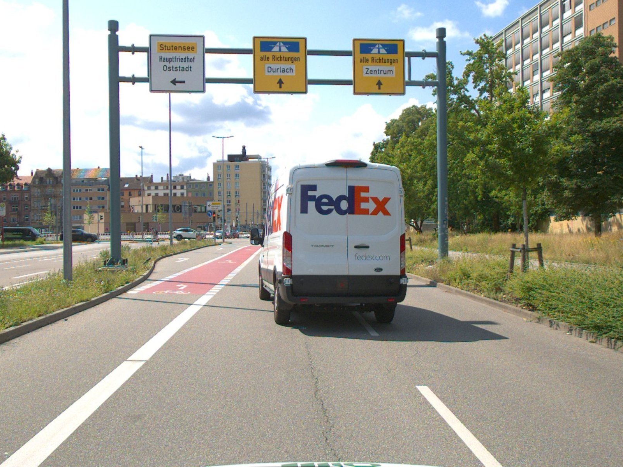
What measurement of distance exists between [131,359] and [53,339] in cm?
185

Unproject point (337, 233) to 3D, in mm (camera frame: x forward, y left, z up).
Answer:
(9358, -379, -1)

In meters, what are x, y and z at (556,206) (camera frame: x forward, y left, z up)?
(37.08, -14.32, 1.54)

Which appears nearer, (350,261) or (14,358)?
(14,358)

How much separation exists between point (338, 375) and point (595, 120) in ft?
103

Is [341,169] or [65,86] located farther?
[65,86]

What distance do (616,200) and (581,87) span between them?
6187mm

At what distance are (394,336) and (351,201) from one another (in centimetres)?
200

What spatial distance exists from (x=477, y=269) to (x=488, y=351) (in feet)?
24.4

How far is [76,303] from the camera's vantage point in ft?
38.6

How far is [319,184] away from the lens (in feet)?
30.8

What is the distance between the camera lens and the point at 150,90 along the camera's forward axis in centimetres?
1971

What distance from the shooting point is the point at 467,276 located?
1728 centimetres

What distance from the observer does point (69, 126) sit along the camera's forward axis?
14.5 m

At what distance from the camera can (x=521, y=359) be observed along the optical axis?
766 cm

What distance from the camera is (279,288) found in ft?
32.9

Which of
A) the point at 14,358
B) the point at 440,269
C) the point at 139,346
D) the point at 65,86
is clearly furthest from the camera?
the point at 440,269

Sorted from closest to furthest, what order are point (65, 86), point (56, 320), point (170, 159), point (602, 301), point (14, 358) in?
point (14, 358) < point (602, 301) < point (56, 320) < point (65, 86) < point (170, 159)

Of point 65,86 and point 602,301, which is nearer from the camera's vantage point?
point 602,301

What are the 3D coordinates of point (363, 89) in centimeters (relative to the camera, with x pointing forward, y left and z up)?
(2057, -170, 450)

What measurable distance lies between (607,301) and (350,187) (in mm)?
3964

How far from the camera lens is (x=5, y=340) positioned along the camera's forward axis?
815 centimetres

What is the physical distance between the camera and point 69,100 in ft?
47.7
